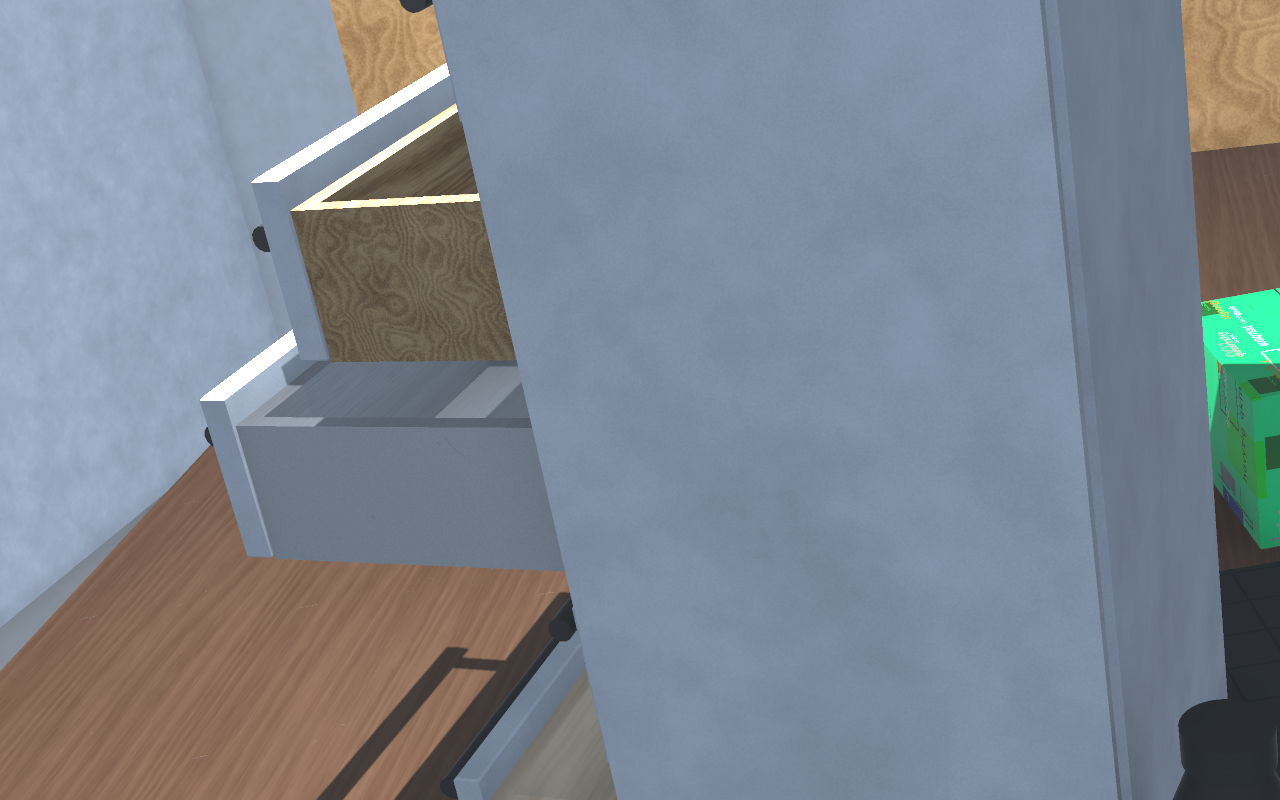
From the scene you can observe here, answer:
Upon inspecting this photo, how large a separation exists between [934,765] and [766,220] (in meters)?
0.206

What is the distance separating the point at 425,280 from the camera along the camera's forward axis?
65.5cm

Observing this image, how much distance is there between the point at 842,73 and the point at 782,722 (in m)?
0.242

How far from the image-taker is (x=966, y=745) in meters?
0.629

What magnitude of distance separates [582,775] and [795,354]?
1.014ft

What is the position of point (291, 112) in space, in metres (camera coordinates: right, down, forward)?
(-0.728, -0.600, 3.813)

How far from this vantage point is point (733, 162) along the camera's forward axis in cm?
56.5

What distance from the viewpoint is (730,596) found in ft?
2.098

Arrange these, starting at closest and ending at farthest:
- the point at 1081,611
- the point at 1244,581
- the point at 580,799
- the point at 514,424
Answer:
the point at 1081,611 < the point at 514,424 < the point at 580,799 < the point at 1244,581

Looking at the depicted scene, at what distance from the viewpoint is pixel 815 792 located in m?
0.664

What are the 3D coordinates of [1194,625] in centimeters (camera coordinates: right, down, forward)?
(22.8, 9.3, 75.2)

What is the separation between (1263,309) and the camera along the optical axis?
1.034m

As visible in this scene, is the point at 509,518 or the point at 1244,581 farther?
the point at 1244,581

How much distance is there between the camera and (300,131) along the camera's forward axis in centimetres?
382.5

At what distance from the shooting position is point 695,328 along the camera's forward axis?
597 millimetres

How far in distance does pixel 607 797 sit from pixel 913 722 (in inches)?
9.88

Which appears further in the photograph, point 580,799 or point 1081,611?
point 580,799

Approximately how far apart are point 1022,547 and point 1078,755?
0.264ft

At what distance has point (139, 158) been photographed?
144.29 inches

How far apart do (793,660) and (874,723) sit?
36mm

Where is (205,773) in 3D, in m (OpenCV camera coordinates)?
(-0.229, 0.197, 0.961)

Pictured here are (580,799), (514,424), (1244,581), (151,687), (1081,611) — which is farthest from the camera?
(151,687)
